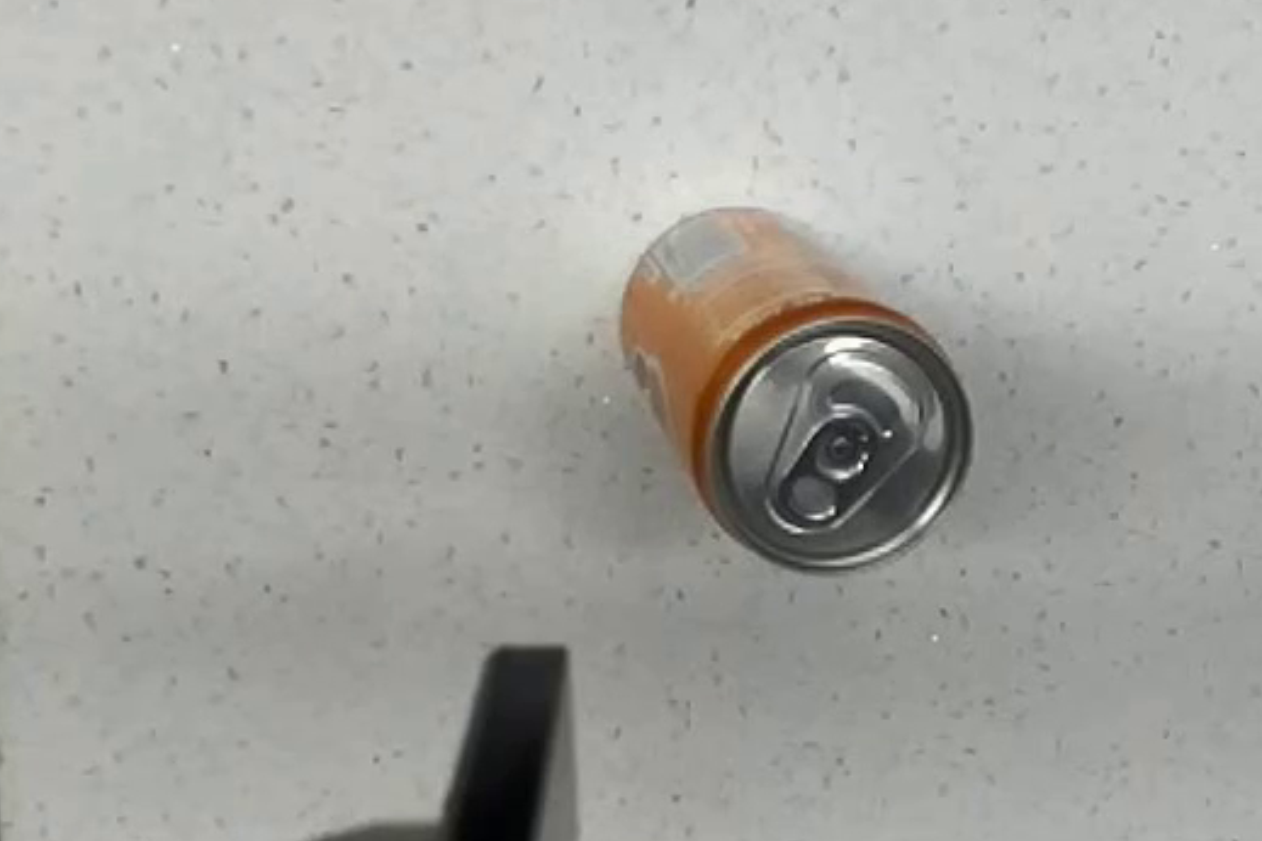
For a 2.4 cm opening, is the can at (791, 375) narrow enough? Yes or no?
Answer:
No.
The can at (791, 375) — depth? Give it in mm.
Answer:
About 341 mm.
